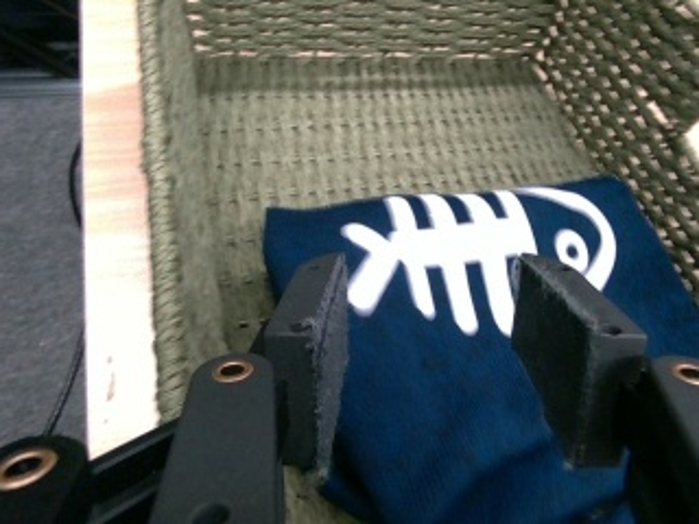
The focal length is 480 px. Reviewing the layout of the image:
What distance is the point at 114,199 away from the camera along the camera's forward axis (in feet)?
0.890

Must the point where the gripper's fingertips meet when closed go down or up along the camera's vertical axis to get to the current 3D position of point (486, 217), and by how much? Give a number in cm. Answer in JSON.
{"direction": "up", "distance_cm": 2.9}

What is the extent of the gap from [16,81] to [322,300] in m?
1.525

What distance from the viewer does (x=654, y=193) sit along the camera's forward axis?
0.265 metres

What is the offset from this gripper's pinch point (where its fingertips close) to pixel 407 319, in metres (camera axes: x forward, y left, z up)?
(0.081, -0.004, -0.016)

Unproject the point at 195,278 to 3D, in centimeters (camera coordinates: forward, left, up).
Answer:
(15.5, 4.8, -0.5)

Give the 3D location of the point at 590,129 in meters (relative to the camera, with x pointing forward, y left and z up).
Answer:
(0.310, -0.165, 0.091)

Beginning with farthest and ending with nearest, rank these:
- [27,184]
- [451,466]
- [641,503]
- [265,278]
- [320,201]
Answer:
[27,184] → [320,201] → [265,278] → [451,466] → [641,503]

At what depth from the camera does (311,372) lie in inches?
3.02

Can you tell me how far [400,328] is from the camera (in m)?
0.191

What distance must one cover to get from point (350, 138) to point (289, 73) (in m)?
0.068

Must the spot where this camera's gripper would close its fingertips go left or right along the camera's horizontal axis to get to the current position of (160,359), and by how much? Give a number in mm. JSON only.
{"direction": "left", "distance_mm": 63}

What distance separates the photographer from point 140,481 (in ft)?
0.216

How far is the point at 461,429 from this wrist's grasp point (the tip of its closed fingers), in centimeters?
8.4

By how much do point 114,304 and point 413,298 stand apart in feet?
0.490

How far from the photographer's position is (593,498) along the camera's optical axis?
0.159 metres

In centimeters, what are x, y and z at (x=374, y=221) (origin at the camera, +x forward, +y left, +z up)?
(21.1, -1.2, 1.8)

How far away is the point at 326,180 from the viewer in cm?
28.7

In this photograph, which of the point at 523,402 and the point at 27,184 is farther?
the point at 27,184

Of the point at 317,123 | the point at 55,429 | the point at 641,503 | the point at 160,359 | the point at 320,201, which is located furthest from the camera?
the point at 55,429

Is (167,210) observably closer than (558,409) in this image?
No

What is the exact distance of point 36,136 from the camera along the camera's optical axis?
1.204 metres

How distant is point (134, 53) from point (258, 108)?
9.3 centimetres

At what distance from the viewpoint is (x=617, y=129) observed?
0.940 feet

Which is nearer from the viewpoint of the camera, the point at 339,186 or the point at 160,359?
the point at 160,359

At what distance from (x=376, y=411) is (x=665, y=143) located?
22.4 centimetres

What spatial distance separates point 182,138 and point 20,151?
1.245 metres
